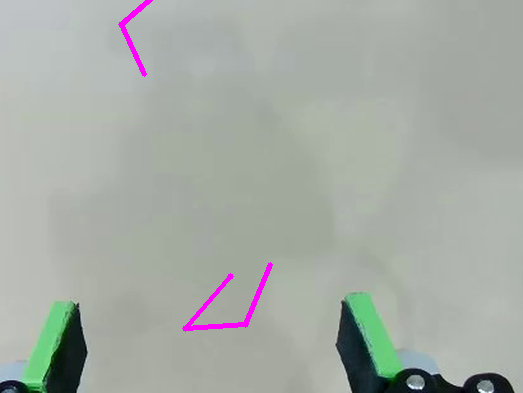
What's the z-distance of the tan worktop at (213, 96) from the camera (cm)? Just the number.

26.1

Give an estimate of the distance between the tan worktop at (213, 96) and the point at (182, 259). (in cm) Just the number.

9.5

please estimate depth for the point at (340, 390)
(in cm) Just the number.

24.6

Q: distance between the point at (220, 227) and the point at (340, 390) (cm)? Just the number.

11.7

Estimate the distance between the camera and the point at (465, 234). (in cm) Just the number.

25.4

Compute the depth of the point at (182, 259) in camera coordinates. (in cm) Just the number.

25.3

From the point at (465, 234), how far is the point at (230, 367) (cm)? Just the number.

15.5

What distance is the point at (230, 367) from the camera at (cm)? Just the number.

24.8

